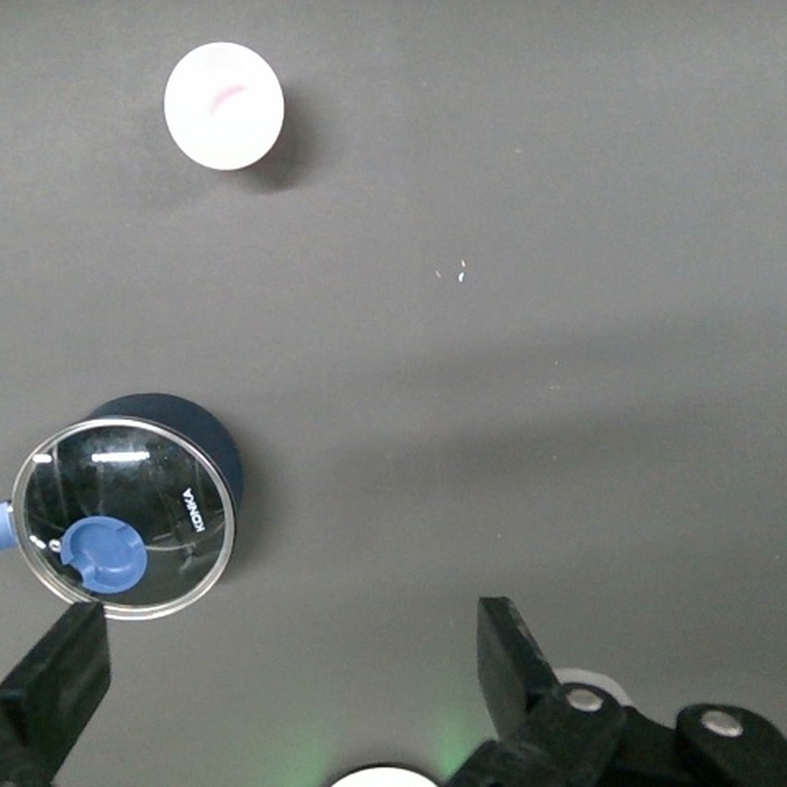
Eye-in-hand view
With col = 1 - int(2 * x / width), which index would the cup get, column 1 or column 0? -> Column 1.
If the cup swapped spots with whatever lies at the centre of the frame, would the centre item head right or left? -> Left.
